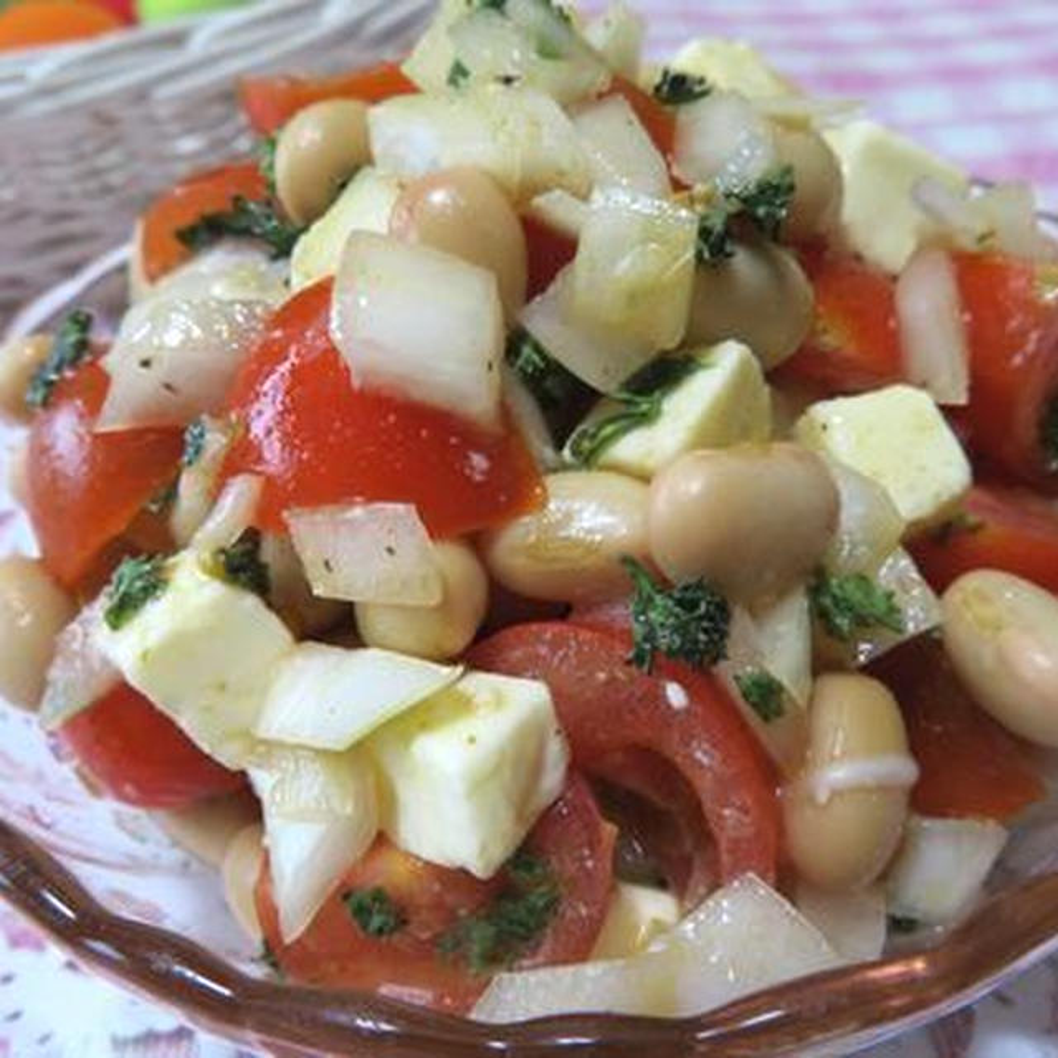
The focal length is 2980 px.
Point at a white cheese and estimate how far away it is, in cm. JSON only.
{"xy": [470, 771], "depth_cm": 18.1}
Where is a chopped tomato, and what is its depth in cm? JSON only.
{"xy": [445, 906], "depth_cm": 18.6}
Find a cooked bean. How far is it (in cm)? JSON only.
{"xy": [848, 784], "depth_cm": 18.6}
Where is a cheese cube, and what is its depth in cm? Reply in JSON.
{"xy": [202, 657], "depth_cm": 19.0}
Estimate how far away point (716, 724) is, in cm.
18.7
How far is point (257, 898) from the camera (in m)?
0.191
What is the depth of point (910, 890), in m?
0.191
